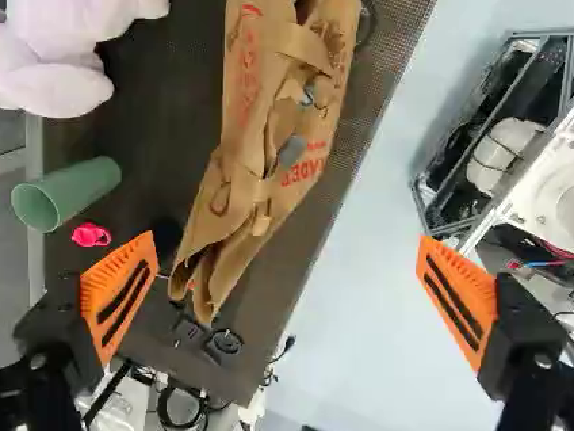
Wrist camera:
> Is the green plastic cup at (65, 194)'s width under 3.3 centimeters?
no
> closer to camera: the green plastic cup at (65, 194) or the pale lilac plush toy at (58, 18)?
the pale lilac plush toy
